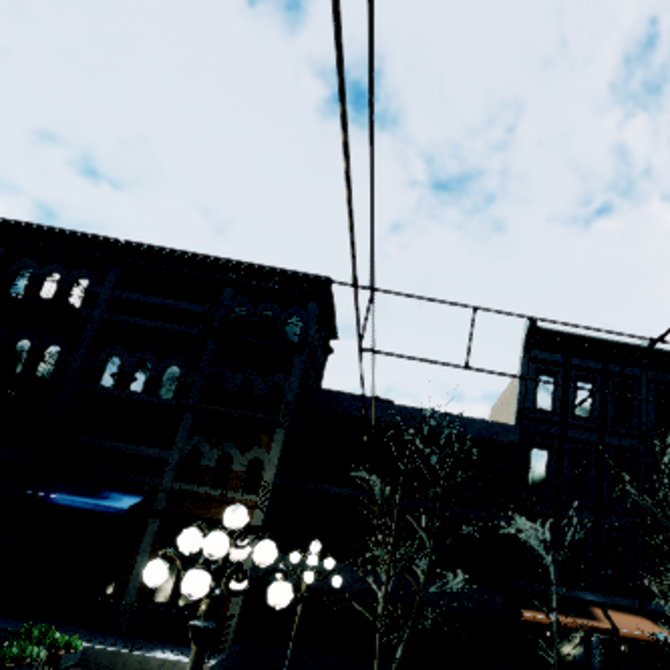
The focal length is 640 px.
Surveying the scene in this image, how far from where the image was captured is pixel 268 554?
6.75 metres

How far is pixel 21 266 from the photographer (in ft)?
80.6

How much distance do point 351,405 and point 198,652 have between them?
1787 centimetres

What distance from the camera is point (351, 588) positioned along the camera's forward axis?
22.2m

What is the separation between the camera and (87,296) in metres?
23.6

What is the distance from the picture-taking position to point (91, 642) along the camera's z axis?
18664 millimetres

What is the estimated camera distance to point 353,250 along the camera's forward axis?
3.67m

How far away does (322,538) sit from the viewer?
2316 centimetres

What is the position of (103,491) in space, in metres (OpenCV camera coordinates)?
(-6.49, 4.52, 20.85)

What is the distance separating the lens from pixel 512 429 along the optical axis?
2357cm

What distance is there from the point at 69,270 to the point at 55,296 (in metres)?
2.13

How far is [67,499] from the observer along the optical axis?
19849 mm

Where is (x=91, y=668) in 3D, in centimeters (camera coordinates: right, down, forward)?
(-574, 821, 1798)

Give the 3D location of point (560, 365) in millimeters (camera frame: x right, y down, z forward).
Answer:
(9410, 1238, 25423)
